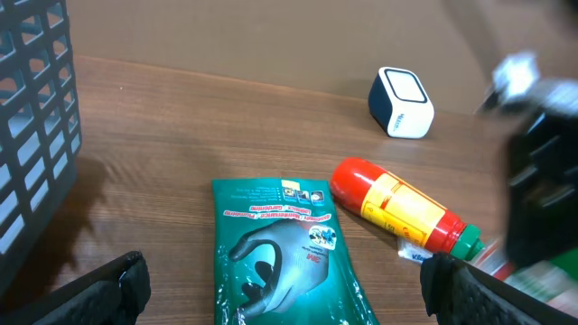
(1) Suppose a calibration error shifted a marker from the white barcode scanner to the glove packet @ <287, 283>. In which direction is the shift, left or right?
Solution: Left.
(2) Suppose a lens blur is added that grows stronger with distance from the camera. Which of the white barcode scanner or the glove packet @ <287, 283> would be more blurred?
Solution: The white barcode scanner.
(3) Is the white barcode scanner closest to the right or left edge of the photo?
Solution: Right.
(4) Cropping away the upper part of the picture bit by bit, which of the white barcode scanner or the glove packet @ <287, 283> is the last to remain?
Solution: The glove packet.
